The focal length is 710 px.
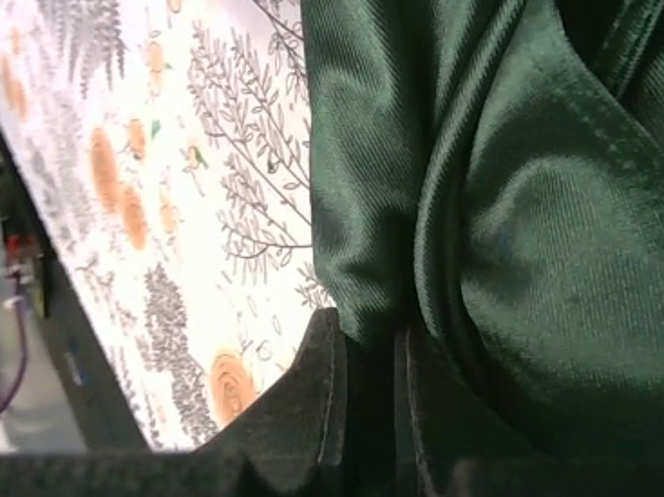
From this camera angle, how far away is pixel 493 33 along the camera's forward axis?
0.11 meters

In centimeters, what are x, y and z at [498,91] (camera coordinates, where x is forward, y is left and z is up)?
(11.1, -2.7, 2.5)

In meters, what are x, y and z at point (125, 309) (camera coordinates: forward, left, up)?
(0.351, 0.099, -0.030)

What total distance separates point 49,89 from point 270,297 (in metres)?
0.25

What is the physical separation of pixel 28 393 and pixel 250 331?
1.770ft

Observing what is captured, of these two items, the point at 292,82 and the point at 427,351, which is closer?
the point at 427,351

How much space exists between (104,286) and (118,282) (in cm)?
2.9

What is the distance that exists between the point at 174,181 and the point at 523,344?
178 millimetres

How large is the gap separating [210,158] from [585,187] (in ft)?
0.50

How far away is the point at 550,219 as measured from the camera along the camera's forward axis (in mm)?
110

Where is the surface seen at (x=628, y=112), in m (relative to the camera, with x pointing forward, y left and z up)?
(0.102, -0.044, 0.020)

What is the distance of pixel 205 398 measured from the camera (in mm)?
280

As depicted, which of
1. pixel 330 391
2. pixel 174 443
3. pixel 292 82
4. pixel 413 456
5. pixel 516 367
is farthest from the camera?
pixel 174 443

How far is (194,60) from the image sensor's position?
231mm

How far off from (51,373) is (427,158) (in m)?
0.51

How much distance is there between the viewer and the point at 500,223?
0.12 m

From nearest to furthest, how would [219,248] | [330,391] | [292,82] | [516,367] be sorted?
[330,391] < [516,367] < [292,82] < [219,248]

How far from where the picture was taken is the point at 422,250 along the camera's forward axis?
124 millimetres

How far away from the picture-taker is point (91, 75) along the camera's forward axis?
0.33 meters

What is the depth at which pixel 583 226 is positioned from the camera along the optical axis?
0.347ft

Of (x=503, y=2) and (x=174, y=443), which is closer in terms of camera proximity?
(x=503, y=2)

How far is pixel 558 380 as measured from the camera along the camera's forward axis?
0.380ft
